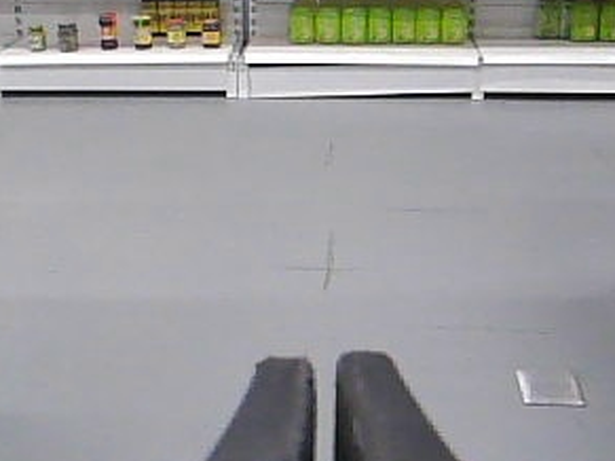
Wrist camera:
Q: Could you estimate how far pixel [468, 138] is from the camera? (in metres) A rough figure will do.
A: about 3.45 m
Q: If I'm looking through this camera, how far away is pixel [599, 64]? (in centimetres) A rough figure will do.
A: about 383 cm
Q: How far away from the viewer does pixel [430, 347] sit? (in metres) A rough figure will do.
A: about 2.13 m
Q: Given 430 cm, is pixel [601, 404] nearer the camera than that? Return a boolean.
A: true
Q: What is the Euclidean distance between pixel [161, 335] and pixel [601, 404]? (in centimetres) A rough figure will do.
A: about 89 cm
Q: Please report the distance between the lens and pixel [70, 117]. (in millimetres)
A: about 3735 mm
